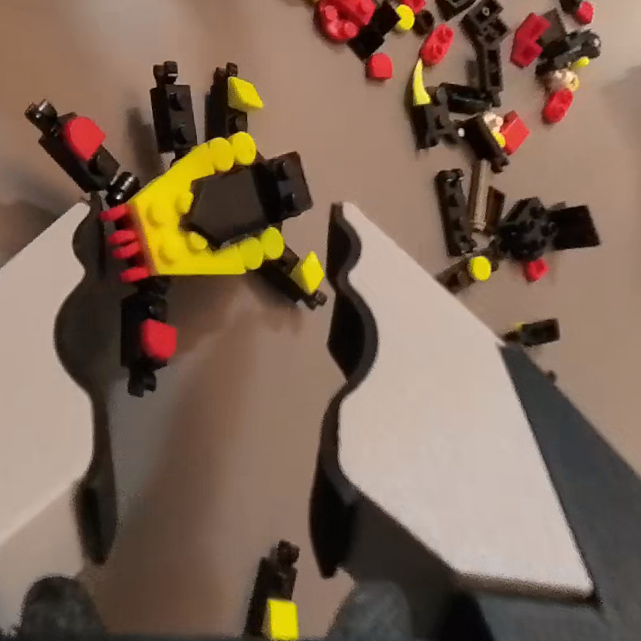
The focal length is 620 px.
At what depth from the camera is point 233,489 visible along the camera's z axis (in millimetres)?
171

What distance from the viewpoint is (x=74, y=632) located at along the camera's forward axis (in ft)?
0.19

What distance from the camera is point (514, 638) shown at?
0.211 feet

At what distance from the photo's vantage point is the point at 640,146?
0.928 ft

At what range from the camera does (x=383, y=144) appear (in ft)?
0.66

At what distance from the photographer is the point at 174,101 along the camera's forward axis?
5.69 inches

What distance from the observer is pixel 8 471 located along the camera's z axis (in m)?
0.07

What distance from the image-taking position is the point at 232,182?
0.459ft

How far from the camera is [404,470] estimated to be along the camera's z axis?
7.7cm
